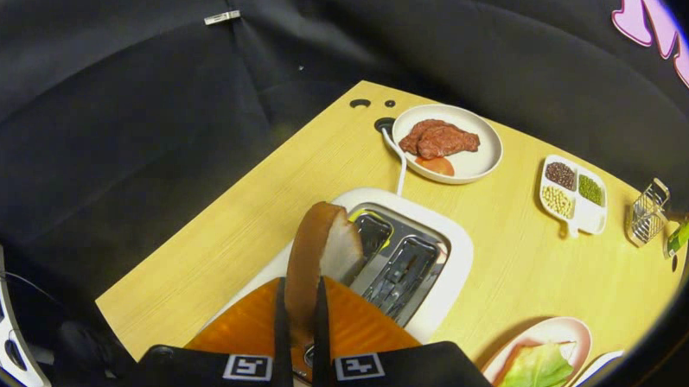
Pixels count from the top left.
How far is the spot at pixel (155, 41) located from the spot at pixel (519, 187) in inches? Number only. 34.2
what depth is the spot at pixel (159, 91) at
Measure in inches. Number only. 22.1
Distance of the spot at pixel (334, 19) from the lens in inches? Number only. 23.3
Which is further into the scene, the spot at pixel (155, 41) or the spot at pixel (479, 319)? spot at pixel (155, 41)
